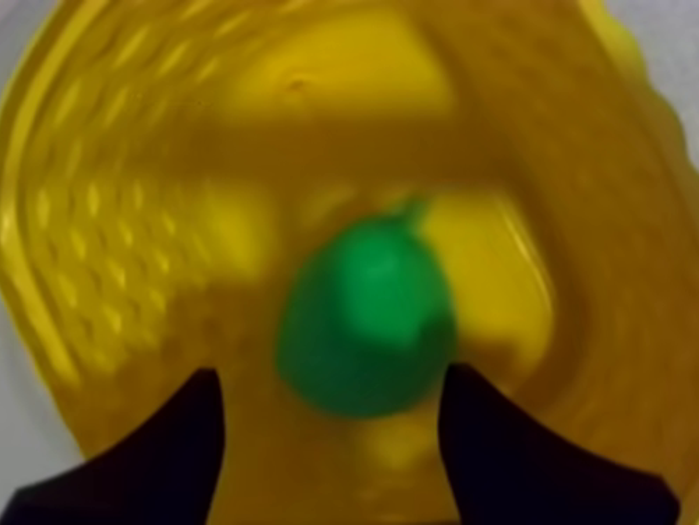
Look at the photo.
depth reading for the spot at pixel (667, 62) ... 193 mm
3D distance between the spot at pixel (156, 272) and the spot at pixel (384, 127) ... 119 mm
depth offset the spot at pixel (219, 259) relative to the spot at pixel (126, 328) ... 46 mm
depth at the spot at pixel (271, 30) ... 217 mm
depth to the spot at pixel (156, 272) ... 228 mm
